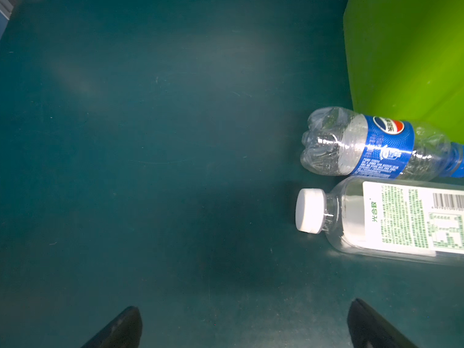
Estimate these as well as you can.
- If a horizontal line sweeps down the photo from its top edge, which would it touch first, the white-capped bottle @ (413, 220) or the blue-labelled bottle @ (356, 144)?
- the blue-labelled bottle
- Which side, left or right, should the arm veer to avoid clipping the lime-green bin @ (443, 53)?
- left
